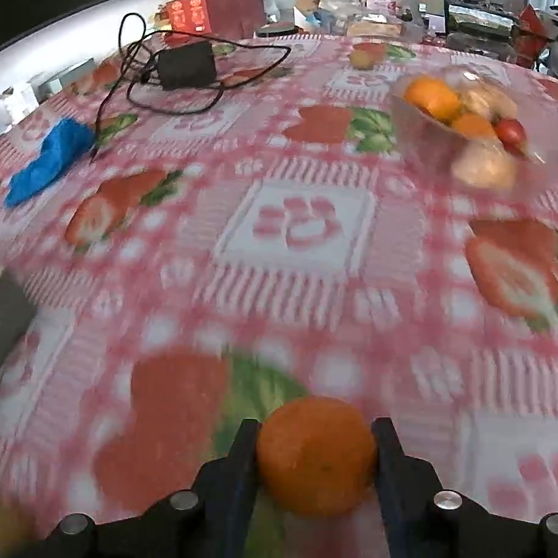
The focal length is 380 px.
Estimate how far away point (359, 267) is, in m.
0.172
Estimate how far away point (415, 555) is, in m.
0.064
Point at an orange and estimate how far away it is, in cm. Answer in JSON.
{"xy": [316, 455], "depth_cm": 9.2}
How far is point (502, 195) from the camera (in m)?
0.187
